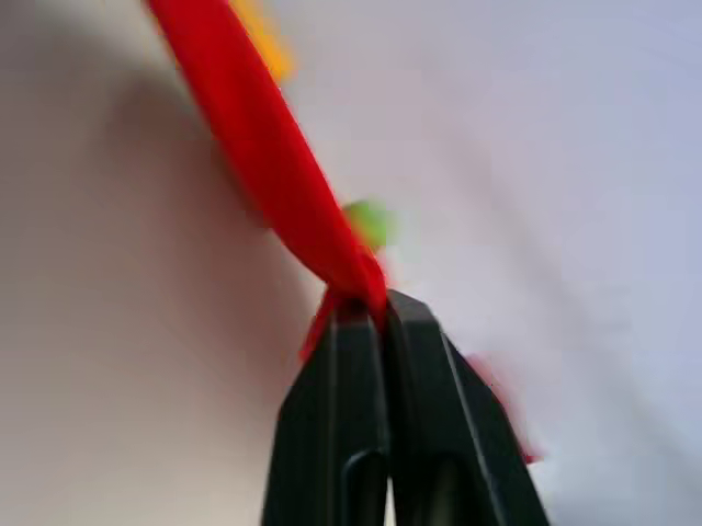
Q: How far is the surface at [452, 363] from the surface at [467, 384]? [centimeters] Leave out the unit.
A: 0.4
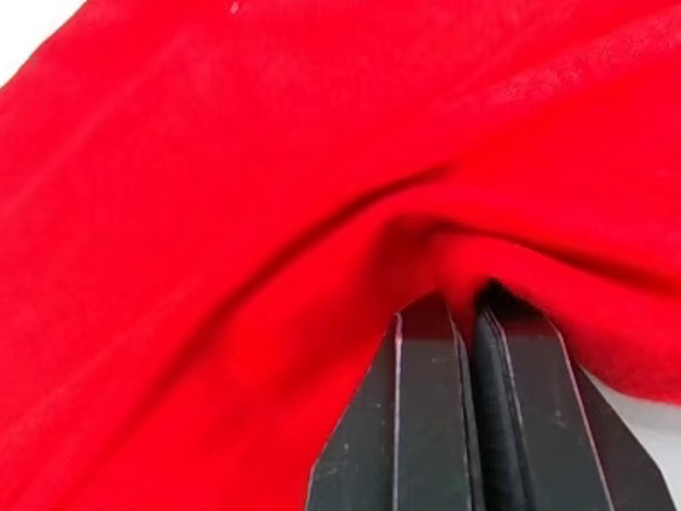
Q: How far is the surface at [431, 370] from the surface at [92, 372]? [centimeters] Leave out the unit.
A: 6.5
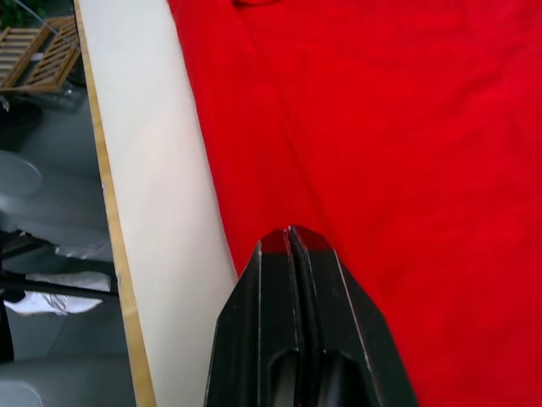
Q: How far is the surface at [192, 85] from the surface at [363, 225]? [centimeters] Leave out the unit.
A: 14.0
